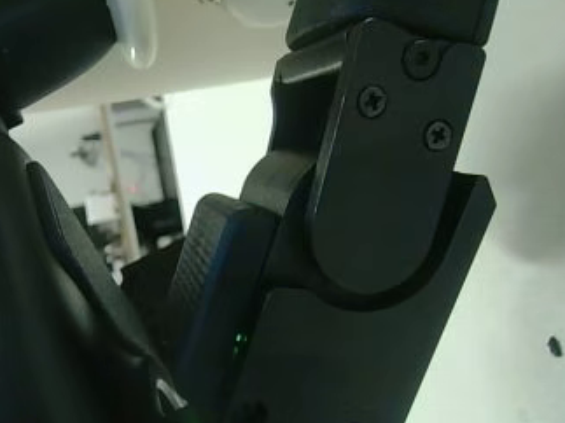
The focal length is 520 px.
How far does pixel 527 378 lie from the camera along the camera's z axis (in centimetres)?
12.7

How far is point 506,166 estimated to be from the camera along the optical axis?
0.399 ft

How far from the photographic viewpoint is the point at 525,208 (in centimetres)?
11.9

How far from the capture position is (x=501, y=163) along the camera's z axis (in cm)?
12.3

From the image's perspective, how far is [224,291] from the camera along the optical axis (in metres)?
0.053

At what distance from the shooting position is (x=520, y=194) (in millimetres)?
120

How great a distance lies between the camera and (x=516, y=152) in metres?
0.119

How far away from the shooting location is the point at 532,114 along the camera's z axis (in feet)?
0.374

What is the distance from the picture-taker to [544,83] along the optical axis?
4.35 inches

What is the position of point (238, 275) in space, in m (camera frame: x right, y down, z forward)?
(-0.004, 0.007, 0.053)
